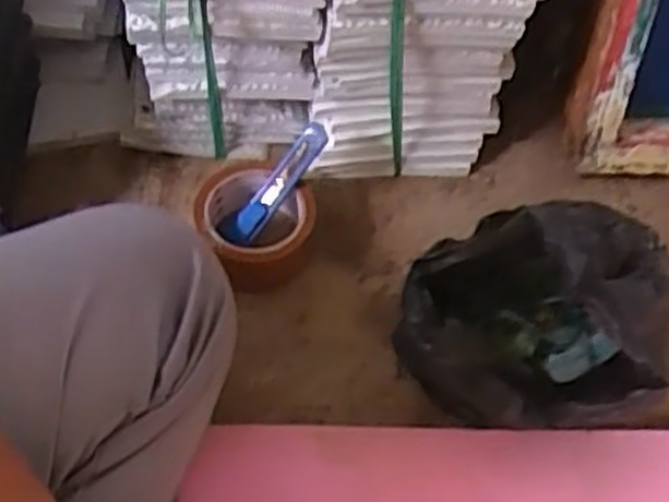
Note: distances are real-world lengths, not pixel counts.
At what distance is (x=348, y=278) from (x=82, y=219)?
0.839ft

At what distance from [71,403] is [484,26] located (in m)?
0.409

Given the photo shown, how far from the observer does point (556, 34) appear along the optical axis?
763 millimetres

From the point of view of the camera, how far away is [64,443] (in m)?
0.487

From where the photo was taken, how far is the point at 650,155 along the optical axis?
0.760m

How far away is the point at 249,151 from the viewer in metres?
0.770

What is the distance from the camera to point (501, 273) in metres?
0.645

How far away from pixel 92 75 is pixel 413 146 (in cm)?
29.9

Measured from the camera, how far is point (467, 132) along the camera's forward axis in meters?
0.752

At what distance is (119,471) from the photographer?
501mm

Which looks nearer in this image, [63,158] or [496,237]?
[496,237]

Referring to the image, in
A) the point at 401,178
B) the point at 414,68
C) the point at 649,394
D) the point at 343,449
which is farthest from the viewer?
the point at 401,178

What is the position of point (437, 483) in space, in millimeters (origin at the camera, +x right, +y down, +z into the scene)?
(74, 167, 615)

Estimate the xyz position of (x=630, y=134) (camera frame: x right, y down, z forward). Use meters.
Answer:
(0.263, -0.103, 0.761)

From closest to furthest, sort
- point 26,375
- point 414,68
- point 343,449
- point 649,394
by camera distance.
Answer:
point 26,375, point 649,394, point 343,449, point 414,68

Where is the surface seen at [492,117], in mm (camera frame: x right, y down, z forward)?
(139, -117, 751)

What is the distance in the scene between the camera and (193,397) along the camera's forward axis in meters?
0.538

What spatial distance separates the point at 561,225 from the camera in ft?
1.908

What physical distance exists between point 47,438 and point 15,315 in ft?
0.235

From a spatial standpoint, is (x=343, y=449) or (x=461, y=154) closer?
(x=343, y=449)

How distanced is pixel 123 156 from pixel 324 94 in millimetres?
197

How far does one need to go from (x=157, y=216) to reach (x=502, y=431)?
29.6cm

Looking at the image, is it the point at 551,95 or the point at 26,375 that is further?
the point at 551,95
